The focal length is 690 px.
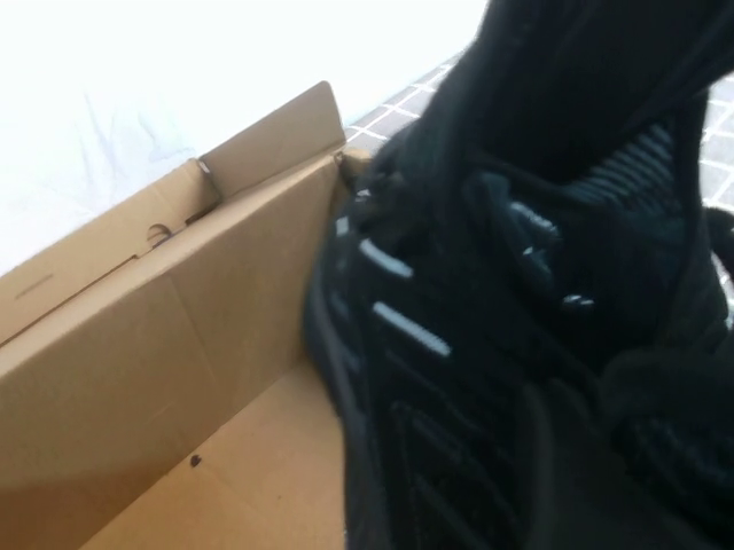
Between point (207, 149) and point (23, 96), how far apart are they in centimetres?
14.6

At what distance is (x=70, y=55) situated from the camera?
0.470 m

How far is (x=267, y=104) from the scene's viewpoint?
605 mm

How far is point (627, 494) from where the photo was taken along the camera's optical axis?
7.8 centimetres

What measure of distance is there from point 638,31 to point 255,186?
41.2cm

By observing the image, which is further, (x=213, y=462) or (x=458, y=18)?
(x=458, y=18)

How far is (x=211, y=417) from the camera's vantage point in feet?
1.375

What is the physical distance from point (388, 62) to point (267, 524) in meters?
0.485

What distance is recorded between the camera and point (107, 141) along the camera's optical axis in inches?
20.12

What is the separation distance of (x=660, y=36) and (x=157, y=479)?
1.220ft

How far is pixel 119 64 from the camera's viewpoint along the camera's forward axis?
0.497 m

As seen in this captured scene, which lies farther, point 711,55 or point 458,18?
point 458,18

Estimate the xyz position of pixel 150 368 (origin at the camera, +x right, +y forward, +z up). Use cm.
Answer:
(-11.2, 37.0, -4.1)

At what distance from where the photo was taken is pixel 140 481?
0.401m

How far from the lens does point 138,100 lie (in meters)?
0.516

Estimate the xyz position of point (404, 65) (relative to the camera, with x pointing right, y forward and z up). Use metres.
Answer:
(0.043, 0.721, 0.232)

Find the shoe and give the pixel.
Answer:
(493,344)

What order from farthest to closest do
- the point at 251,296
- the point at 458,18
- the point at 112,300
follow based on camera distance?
the point at 458,18
the point at 251,296
the point at 112,300
